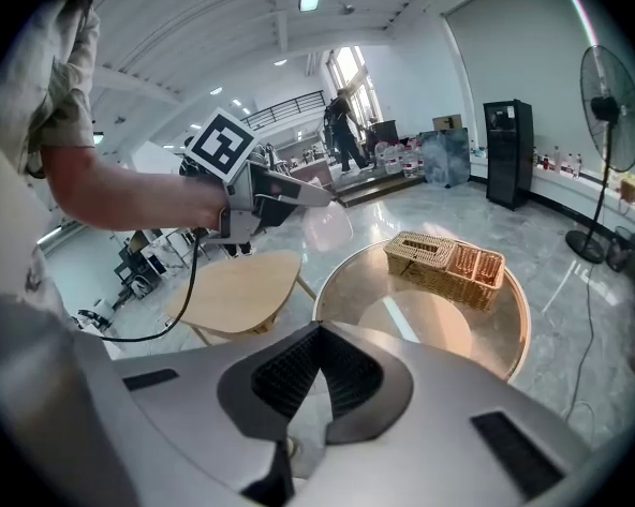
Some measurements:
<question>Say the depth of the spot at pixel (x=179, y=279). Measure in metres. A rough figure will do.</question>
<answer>2.58 m.</answer>
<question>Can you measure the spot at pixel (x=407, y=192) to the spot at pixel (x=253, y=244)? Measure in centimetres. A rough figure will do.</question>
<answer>259 cm.</answer>
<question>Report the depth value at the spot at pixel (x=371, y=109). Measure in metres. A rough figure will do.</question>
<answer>3.70 m.</answer>
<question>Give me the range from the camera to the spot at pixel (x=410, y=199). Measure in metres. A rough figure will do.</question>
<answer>1.96 m.</answer>
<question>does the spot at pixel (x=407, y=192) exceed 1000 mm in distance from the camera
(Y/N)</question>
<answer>Y.</answer>
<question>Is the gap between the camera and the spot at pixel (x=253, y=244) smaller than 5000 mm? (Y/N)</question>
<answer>Y.</answer>
